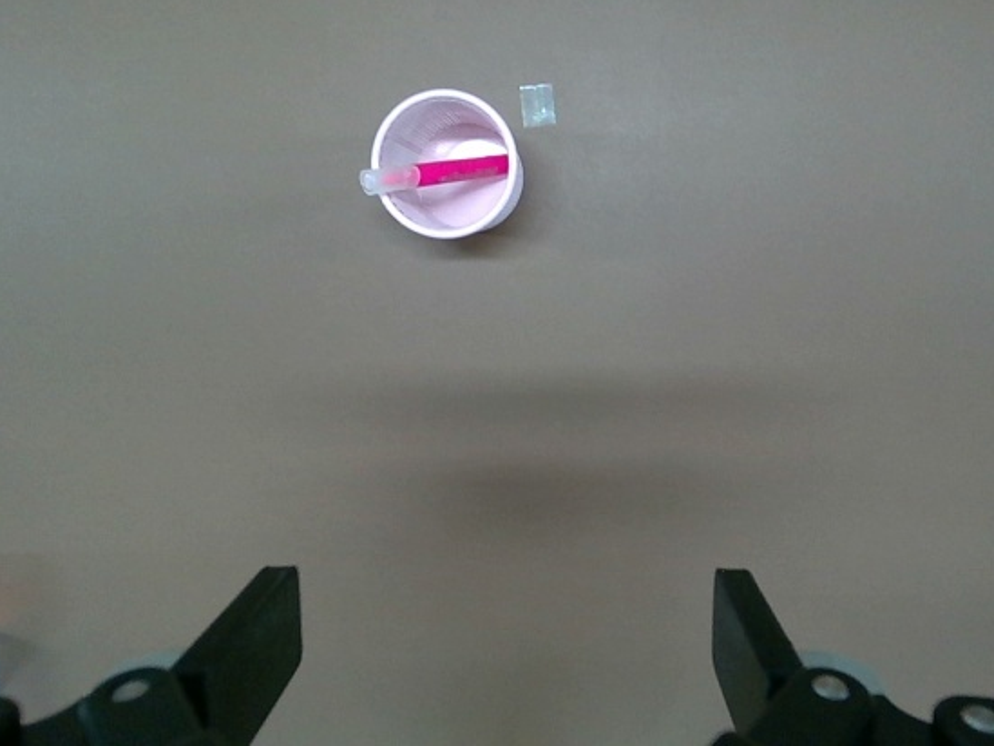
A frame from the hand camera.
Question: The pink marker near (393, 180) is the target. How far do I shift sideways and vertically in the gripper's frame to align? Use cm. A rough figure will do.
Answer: Move 9 cm to the left and 13 cm up.

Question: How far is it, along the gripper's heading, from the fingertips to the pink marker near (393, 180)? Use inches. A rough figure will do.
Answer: About 12 in along the axis.

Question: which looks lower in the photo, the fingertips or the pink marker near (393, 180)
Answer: The fingertips are lower in the photo.

